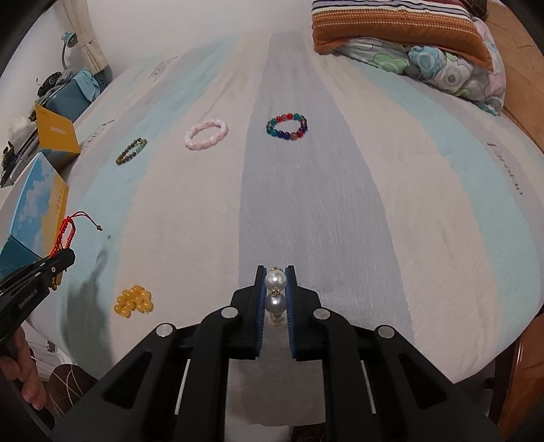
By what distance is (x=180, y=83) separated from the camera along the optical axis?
1.682 feet

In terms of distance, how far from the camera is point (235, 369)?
132mm

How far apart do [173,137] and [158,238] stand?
0.655 feet

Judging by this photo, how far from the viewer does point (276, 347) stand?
0.462 ft

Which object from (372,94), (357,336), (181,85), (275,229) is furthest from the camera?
(181,85)

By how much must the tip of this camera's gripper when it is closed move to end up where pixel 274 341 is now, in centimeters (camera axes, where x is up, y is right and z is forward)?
(-5.6, -0.3, 1.4)

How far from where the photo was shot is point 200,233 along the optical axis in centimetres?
19.9

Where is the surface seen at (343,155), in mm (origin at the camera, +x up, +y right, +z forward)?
(83, 83, 245)

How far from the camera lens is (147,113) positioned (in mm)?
410

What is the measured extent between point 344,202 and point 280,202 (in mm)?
66

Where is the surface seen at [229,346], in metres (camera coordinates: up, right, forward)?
(-0.044, -0.017, 0.063)

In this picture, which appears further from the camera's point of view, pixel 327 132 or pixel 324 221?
pixel 327 132

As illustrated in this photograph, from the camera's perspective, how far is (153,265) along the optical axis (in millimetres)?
183

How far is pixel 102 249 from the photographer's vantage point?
19.7cm

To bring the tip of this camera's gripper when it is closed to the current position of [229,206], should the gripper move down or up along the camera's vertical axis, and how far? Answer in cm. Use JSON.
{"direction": "up", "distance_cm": 5.3}

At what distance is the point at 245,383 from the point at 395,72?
869 millimetres

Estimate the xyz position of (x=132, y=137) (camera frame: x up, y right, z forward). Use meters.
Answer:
(0.179, -0.308, 0.340)

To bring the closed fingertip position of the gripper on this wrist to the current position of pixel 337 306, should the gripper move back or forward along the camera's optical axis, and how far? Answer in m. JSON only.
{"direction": "forward", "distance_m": 0.026}

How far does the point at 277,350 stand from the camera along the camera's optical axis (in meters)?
0.140

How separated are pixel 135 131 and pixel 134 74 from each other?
32.99 inches

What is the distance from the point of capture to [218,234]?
0.198 m

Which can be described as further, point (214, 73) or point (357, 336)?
point (214, 73)

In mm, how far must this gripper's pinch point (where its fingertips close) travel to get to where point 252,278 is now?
51

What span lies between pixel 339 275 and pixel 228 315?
0.391 ft

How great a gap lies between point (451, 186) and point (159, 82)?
3.090 ft

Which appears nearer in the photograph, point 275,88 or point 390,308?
point 390,308

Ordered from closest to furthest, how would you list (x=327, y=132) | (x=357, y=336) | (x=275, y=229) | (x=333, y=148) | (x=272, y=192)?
(x=357, y=336), (x=275, y=229), (x=272, y=192), (x=333, y=148), (x=327, y=132)
